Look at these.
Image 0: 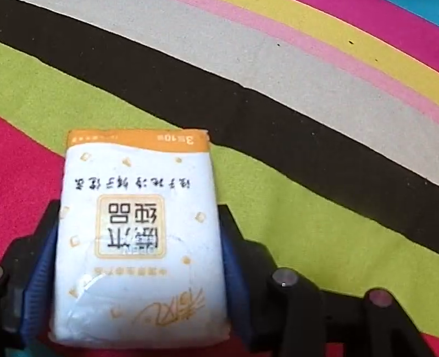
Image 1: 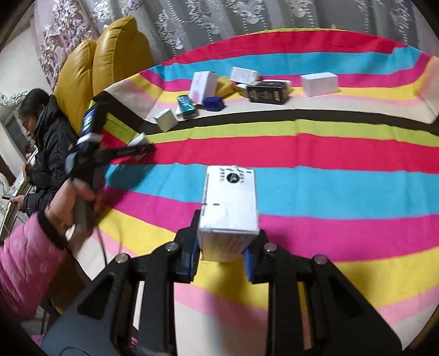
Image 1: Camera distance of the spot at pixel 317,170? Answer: It's 17.4 cm away.
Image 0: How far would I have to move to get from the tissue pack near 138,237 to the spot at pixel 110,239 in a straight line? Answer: About 0.8 cm, straight-line.
